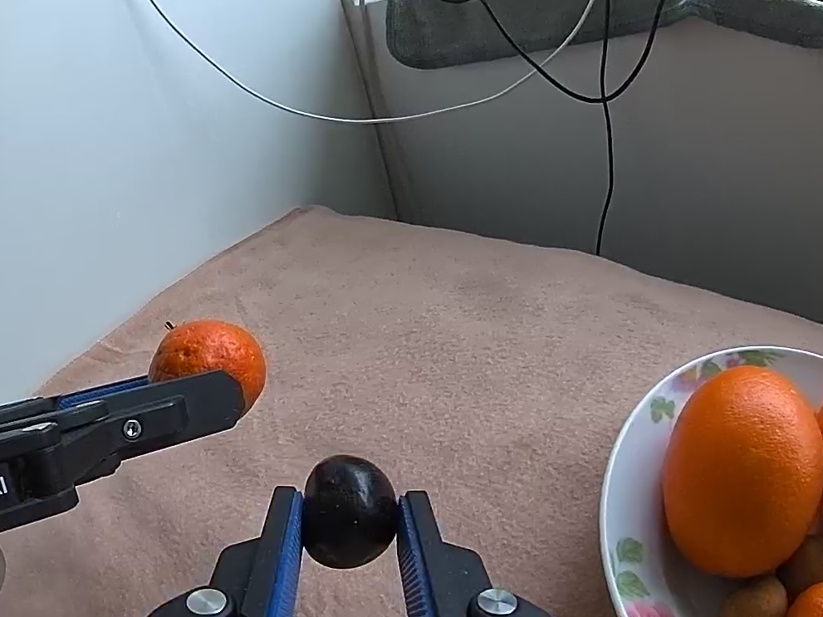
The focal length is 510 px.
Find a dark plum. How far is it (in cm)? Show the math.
Location: (350, 522)
Opposite edges: (349, 455), (349, 569)
Apparent span = 569 - 455 = 114 px
Actual span ≈ 2.8 cm
Depth = focal length * actual span / apparent span = 510 * 2.8 / 114 = 12.5 cm
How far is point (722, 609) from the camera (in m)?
0.125
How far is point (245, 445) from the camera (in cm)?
26.9
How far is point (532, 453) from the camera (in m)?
0.216
